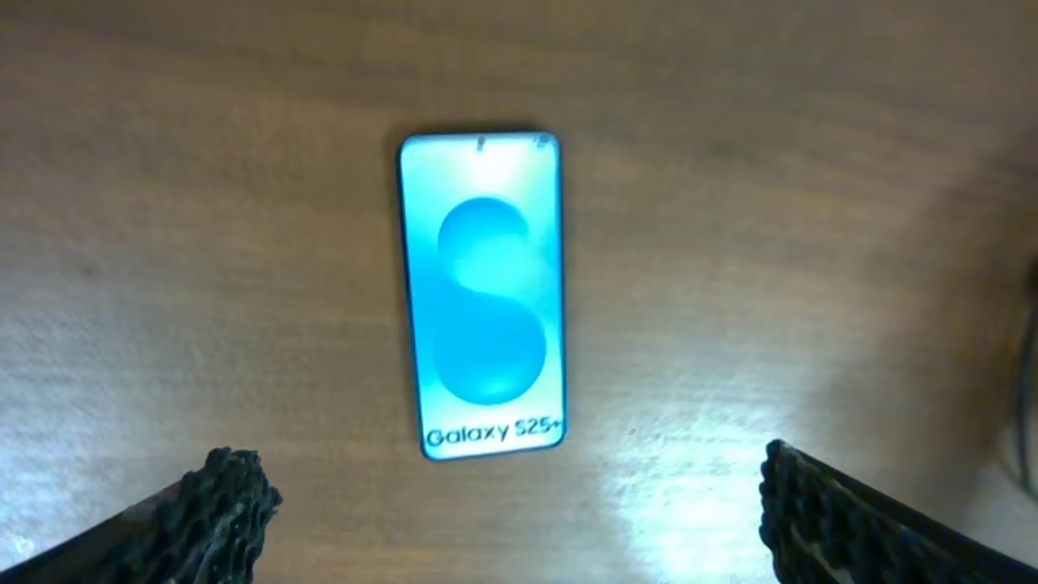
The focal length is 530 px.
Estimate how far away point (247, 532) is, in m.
0.090
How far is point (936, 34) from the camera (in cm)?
28.3
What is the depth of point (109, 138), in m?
0.218
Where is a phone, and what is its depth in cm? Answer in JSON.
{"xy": [480, 179], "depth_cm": 24.2}
